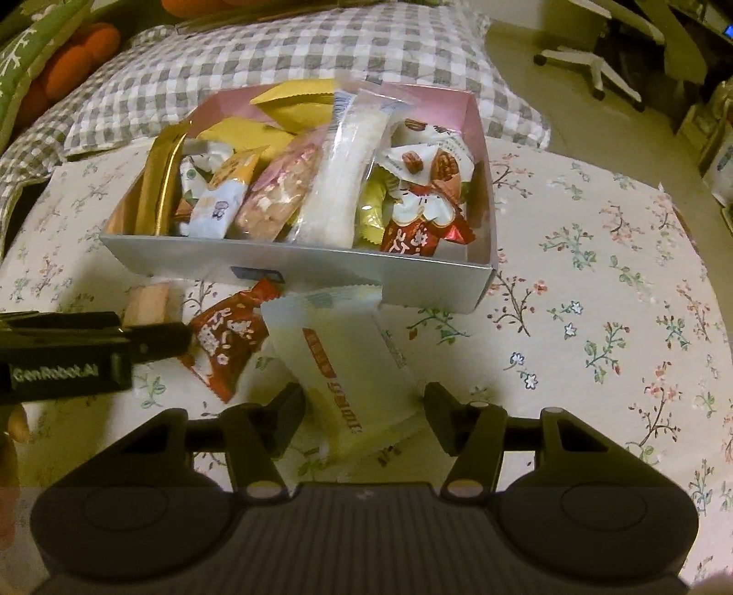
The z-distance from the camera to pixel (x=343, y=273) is 6.9 in.
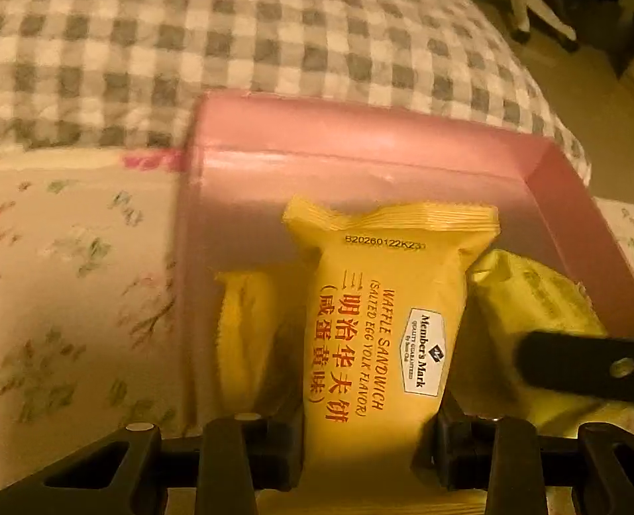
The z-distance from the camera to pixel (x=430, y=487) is 4.5 in.
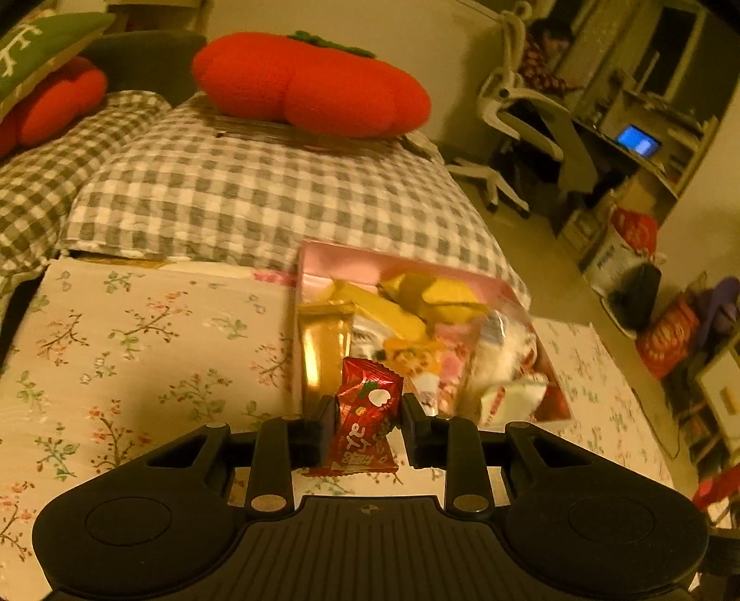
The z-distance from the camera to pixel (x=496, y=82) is 53.6 in.
